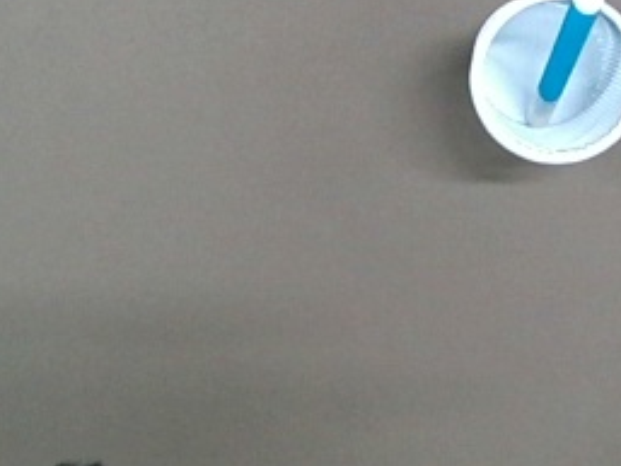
Q: In terms of depth, which comes first from the camera: the point at 610,266 or the cup at 612,95? Use a full sentence.
A: Of the point at 610,266 and the cup at 612,95, nearest the camera position is the cup at 612,95.
Q: Need the farther of the point at 540,121 and the point at 184,356 from the camera. Use a full sentence.
A: Ranking the point at 540,121 and the point at 184,356 by depth, the farther comes out as the point at 184,356.
Q: Can you tell how far the point at 221,230 is from the camera? Roughly is fine. Use a full sentence.
A: The scene depth at the point at 221,230 is 613 millimetres.
Q: Has the point at 460,114 got more than 1000 millimetres of space between it and the camera?
A: no
Q: Looking at this photo, what's the depth of the point at 564,416? Roughly is fine. Use a full sentence.
A: In camera coordinates, the point at 564,416 has a depth of 607 millimetres.
Q: Estimate the distance between the camera and the point at 469,223. Roughly is fine. Use a full sentence.
A: Relative to the camera, the point at 469,223 sits at a depth of 589 millimetres.
Q: Tell me the distance between the cup at 612,95 and the point at 469,223. Roughly is fine. Use a full sentence.
A: The estimated distance from the point at 469,223 to the cup at 612,95 is 128 millimetres.
